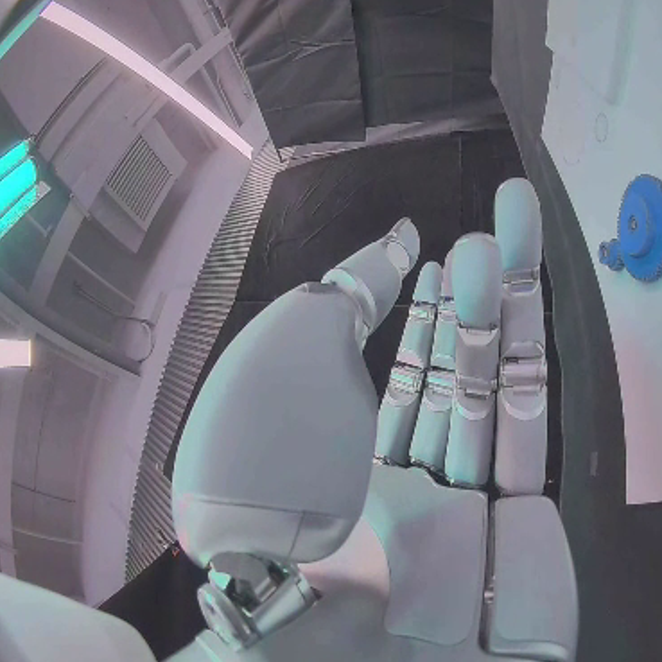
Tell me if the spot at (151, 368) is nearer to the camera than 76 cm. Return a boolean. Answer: False
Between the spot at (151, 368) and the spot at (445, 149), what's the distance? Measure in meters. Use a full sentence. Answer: As the crow flies, the spot at (151, 368) to the spot at (445, 149) is 1.865 m.
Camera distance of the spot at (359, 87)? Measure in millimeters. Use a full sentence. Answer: Seen from the camera, the spot at (359, 87) lies at a depth of 963 mm.
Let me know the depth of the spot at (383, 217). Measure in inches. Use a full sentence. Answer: From the viewpoint of this photo, the spot at (383, 217) is 36.4 in away.
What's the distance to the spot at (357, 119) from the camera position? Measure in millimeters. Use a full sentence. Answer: The spot at (357, 119) appears at a camera distance of 1125 mm.
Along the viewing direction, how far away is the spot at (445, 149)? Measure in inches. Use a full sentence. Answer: From the viewpoint of this photo, the spot at (445, 149) is 34.9 in away.
